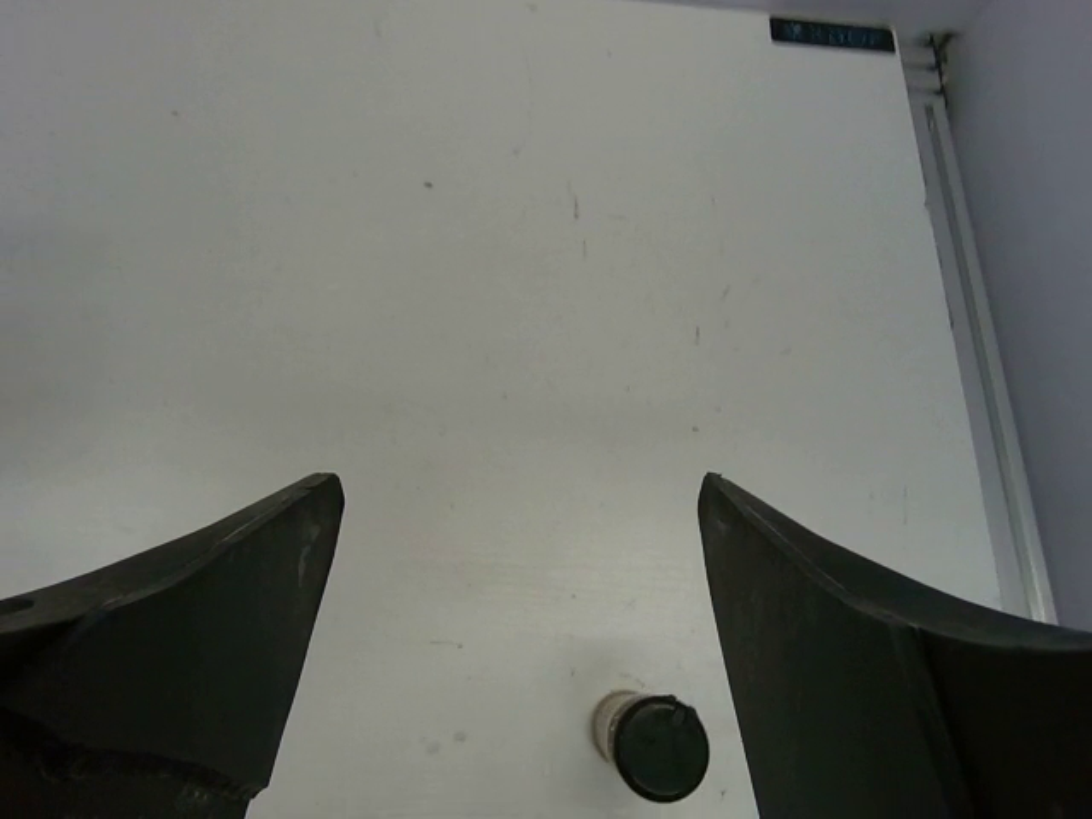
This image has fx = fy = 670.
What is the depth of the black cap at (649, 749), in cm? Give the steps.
Physical size ≈ 4.0 cm
Edges: (613, 749), (708, 749)
Size in pixels = 708 - 613 = 95 px
Depth = focal length × physical size / size in pixels = 670 × 4.0 / 95 = 28.2 cm
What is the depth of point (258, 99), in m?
0.52
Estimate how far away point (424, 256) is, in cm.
47.7
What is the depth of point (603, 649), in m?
0.39
